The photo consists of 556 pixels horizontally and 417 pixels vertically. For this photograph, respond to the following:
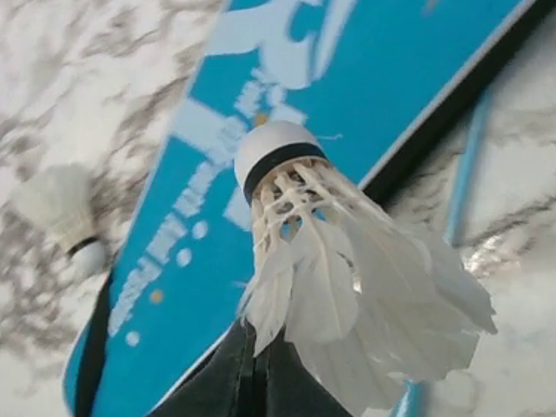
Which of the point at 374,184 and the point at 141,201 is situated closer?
the point at 374,184

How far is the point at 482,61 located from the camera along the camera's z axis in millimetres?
294

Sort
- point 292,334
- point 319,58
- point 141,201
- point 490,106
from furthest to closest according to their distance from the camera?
point 141,201, point 319,58, point 490,106, point 292,334

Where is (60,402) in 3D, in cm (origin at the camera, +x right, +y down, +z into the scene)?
(-19.1, 17.0, 49.9)

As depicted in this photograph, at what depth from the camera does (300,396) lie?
0.295 ft

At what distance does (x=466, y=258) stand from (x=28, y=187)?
33.3 centimetres

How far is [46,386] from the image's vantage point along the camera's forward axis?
510 millimetres

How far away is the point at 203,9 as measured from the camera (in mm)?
446

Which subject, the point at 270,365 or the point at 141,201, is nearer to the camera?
the point at 270,365

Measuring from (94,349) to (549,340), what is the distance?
1.060ft

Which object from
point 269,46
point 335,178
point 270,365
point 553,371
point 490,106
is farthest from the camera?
point 269,46

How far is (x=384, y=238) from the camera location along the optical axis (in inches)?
5.59

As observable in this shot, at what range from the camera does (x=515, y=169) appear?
12.13 inches

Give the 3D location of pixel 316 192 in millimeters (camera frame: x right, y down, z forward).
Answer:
(10, -4, 154)

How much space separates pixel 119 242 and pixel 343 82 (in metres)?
0.234

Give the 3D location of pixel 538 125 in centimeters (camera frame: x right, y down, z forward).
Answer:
(13.6, -4.3, 30.4)

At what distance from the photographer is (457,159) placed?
1.069ft

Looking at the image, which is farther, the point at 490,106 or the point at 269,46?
the point at 269,46

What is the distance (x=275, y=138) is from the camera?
16.6cm

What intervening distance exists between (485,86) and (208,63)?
0.638ft

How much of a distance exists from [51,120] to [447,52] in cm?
37.7

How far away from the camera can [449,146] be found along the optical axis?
1.075 ft

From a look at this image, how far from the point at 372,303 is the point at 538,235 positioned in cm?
19.6
